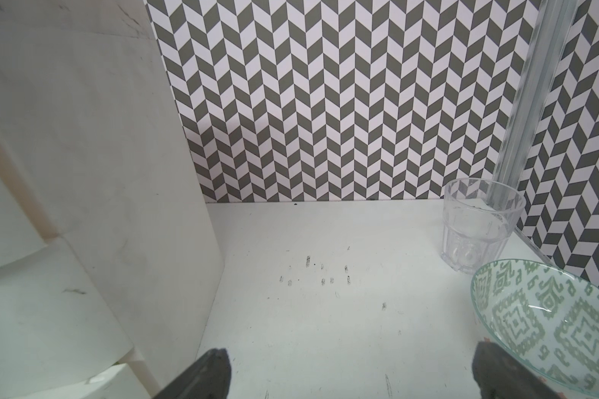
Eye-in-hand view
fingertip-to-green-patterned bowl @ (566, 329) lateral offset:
right: 20.1 centimeters
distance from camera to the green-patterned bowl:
22.1 centimeters
